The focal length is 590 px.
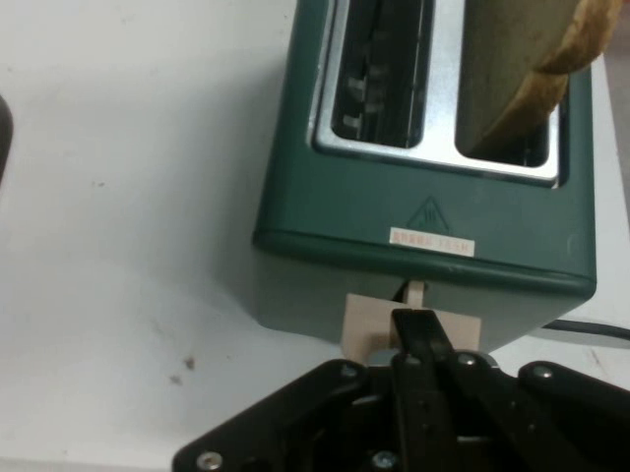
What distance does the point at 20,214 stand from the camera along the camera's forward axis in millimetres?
378

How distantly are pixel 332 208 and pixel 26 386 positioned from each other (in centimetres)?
23.5

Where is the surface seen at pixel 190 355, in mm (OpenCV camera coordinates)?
(-74, 72, 355)

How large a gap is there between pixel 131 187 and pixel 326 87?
19.9 centimetres

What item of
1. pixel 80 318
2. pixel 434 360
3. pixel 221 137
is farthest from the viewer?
pixel 221 137

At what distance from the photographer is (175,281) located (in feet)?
1.211

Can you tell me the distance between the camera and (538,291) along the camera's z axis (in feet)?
0.698

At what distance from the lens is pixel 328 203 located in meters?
0.215

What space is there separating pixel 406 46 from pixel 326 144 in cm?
9.0

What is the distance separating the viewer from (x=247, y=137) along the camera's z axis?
0.406 meters

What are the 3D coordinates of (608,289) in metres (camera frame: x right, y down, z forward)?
(0.187, 0.035, 0.384)

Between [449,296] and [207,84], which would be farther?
[207,84]

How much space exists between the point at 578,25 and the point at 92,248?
0.296 metres

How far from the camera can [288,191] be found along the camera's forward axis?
0.217 meters

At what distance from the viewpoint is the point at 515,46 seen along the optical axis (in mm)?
234

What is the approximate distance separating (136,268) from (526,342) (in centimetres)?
24.5

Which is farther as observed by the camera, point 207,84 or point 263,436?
point 207,84

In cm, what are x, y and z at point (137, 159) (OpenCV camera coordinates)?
(-11.8, -5.0, 39.5)

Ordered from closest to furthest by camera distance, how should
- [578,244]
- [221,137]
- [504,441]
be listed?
1. [504,441]
2. [578,244]
3. [221,137]

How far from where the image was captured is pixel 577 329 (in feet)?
1.227

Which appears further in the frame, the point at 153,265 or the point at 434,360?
the point at 153,265

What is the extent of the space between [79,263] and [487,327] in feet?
0.808

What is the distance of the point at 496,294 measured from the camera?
0.218 meters
